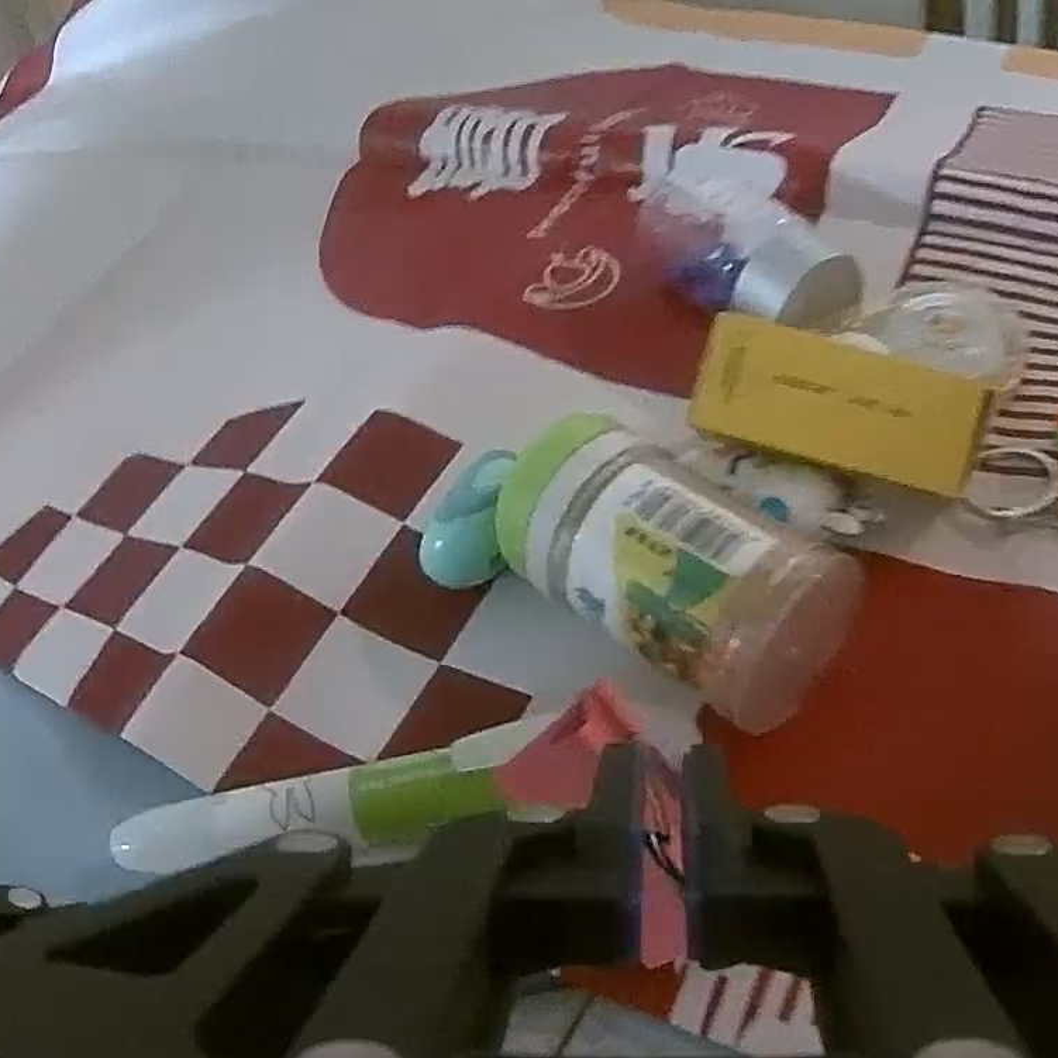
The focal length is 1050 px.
How far does the yellow box at (782, 390) extend at its longest? Report lengths in millimeters. Roughly is fine. Answer: 72 mm
Before the grasp: does the yellow box at (782, 390) fit within a 10 mm grip aperture? Answer: no
